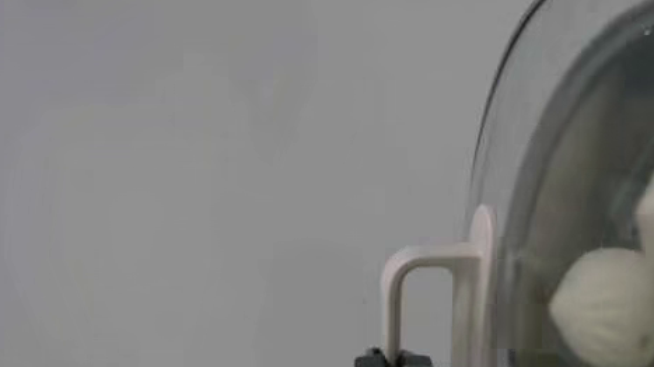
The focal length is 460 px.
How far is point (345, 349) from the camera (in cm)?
53.4
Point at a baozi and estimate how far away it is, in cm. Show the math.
Location: (609, 299)
Edges: (577, 260), (648, 363)
Span in the image = √((648 - 577)² + (363 - 260)²) = 125 px
Actual span ≈ 7.2 cm
Distance = focal length × actual span / span in the image = 460 × 7.2 / 125 = 26.5 cm
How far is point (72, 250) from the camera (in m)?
0.514
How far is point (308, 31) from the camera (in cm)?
46.9
